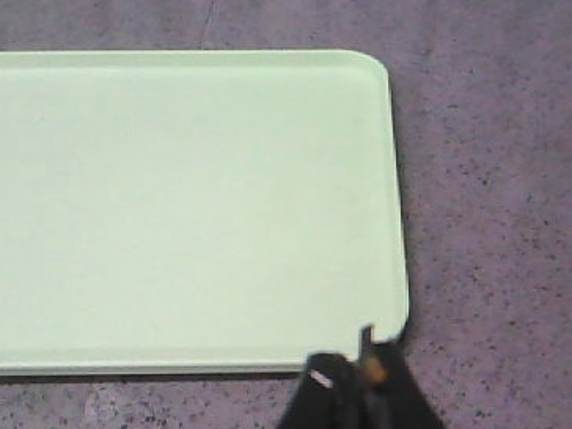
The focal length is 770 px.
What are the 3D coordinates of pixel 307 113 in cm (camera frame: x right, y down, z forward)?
(1.3, -6.3, 48.1)

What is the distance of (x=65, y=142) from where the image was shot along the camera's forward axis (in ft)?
1.543

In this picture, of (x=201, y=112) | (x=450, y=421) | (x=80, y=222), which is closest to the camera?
(x=450, y=421)

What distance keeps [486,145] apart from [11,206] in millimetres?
268

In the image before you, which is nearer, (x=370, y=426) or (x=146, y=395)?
(x=370, y=426)

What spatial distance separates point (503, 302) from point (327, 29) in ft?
0.932

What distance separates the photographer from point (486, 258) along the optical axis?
380mm

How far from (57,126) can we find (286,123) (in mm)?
139

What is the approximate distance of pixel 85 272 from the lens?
1.275 ft

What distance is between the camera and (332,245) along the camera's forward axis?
15.39 inches

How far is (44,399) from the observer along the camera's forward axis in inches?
13.27

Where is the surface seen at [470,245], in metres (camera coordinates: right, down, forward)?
(0.094, 0.016, 0.388)

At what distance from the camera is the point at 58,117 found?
1.610 feet

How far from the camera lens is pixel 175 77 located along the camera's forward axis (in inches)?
20.46

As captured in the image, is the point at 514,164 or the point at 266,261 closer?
the point at 266,261

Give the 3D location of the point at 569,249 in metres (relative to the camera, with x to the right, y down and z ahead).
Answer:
(0.143, 0.017, 0.382)

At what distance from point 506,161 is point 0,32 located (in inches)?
15.04

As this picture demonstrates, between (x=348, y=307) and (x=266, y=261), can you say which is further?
(x=266, y=261)

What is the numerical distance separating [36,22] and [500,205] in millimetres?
380

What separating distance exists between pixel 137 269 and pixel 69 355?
0.056 metres

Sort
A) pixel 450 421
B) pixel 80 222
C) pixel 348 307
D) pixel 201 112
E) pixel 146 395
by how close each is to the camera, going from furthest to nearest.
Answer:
pixel 201 112 → pixel 80 222 → pixel 348 307 → pixel 146 395 → pixel 450 421

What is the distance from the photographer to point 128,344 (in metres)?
0.352

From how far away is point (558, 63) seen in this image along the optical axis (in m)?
0.515
